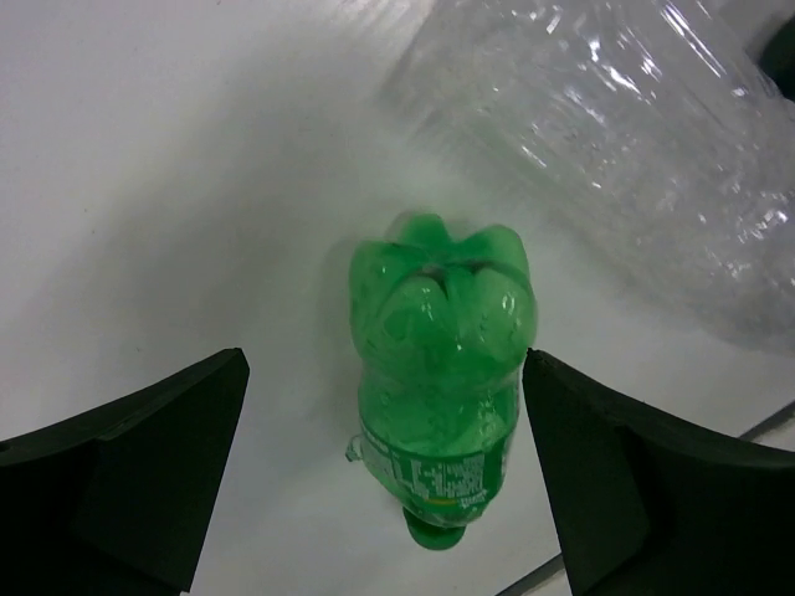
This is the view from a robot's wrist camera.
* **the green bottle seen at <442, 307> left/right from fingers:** Right 18 mm.
